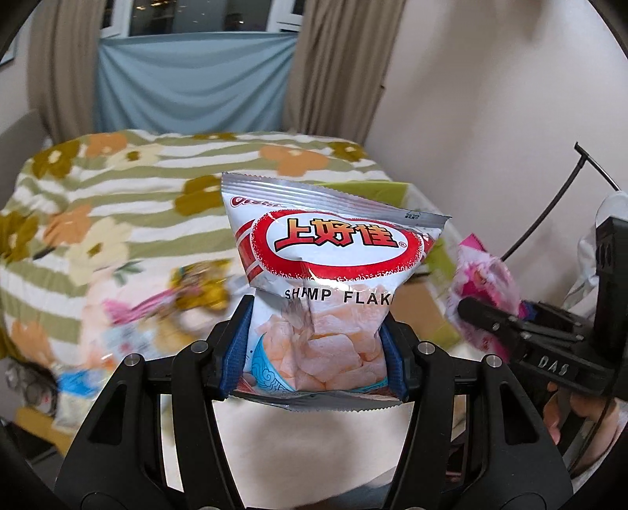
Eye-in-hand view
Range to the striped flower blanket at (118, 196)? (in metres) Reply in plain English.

From where the picture was taken, the striped flower blanket at (118, 196) is about 0.647 m away.

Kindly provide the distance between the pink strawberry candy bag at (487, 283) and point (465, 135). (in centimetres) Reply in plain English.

The estimated distance from point (465, 135) to the pink strawberry candy bag at (487, 283) is 93.5 cm.

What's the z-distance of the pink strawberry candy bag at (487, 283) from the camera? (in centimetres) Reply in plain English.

The camera is separated from the pink strawberry candy bag at (487, 283) by 15.0 cm.

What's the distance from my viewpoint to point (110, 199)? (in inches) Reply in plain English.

Looking through the camera, point (110, 199) is about 24.9 in away.

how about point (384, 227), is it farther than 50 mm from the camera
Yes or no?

yes

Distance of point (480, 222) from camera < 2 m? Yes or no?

yes

